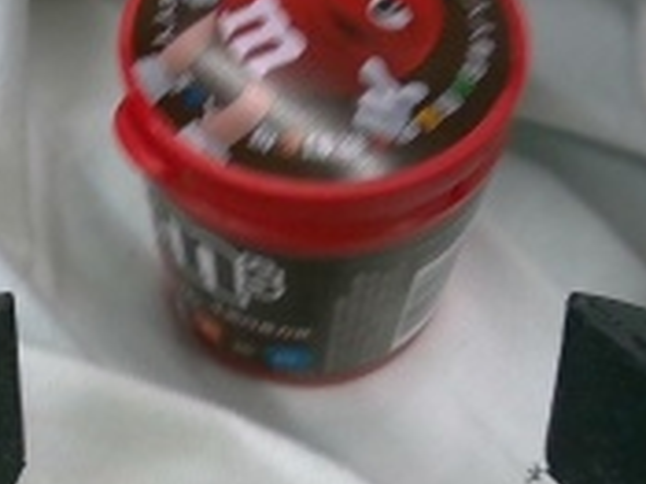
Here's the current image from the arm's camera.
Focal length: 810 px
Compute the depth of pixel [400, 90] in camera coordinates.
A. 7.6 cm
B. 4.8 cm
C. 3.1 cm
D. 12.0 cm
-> D
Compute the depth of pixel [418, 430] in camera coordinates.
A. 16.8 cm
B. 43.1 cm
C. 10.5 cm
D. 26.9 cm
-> A
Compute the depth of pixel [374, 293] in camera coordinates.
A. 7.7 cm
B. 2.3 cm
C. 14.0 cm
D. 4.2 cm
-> C
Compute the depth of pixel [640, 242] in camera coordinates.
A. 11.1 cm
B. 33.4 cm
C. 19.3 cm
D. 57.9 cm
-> C
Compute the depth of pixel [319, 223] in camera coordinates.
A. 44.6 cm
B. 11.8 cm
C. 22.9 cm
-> B
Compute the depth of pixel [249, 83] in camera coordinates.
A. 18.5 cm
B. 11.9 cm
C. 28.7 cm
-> B
